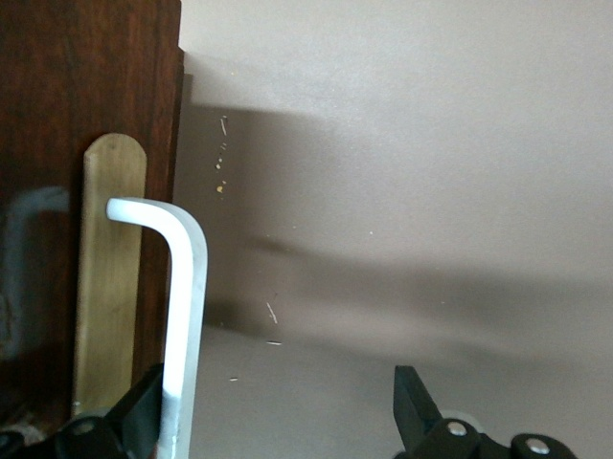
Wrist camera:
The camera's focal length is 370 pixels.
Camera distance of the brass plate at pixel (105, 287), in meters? 0.145
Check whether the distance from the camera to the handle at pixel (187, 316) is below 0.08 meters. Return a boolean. False
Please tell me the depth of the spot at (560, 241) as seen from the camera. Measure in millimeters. 233
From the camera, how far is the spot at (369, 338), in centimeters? 26.8
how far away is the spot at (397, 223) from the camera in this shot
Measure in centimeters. 25.2
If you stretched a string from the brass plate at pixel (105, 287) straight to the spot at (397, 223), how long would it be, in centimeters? 17.9
